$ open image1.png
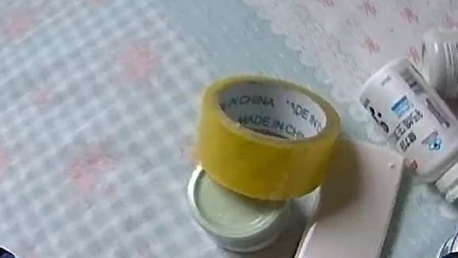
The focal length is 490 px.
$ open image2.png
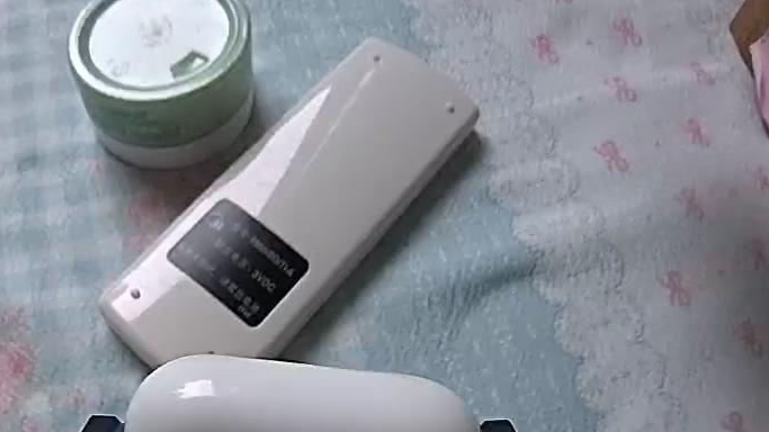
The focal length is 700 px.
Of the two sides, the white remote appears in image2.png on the left.
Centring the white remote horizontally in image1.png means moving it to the left.
